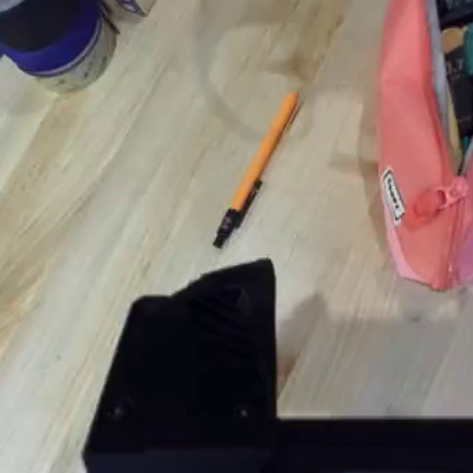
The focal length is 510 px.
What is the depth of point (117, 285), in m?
0.43
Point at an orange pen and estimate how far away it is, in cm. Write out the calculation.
Position in the image: (243, 196)
Edge pixels: (218, 247), (296, 92)
Size in pixels = √((296 - 218)² + (247 - 92)²) = 174 px
Real size ≈ 14.4 cm
Depth = focal length × real size / size in pixels = 510 × 14.4 / 174 = 42.2 cm
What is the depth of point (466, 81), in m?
0.37
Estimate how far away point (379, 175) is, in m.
0.40
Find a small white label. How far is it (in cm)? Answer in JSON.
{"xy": [394, 204], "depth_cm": 35.0}
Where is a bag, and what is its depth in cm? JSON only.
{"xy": [448, 204], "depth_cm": 29.2}
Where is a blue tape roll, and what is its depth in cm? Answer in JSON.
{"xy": [40, 61], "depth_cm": 45.5}
